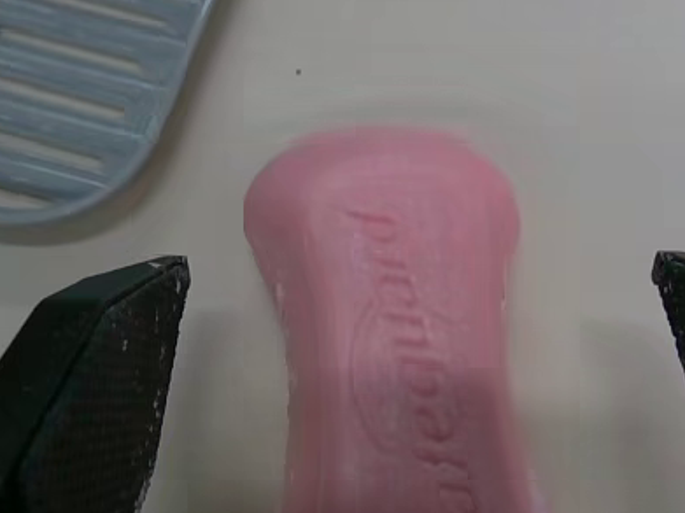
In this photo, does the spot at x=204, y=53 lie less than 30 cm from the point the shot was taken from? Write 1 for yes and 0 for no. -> 1
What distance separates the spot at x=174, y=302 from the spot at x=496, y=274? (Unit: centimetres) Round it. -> 5 cm or so.
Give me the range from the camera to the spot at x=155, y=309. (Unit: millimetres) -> The camera is 89 mm from the spot at x=155, y=309.
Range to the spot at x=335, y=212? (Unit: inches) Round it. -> Close to 4 in.
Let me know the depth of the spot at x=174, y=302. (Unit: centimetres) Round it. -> Depth: 9 cm.
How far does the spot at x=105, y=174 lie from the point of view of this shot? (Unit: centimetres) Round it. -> Close to 13 cm.
